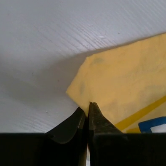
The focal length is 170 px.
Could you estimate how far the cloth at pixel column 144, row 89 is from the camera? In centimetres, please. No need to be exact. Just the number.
17
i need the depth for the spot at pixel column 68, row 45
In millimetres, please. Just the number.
142
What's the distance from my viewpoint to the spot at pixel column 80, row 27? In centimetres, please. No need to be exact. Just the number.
14
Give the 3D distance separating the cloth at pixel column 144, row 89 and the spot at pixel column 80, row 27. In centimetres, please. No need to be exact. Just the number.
9
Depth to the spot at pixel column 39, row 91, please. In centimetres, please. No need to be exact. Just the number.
15
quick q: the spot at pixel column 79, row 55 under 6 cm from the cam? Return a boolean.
False
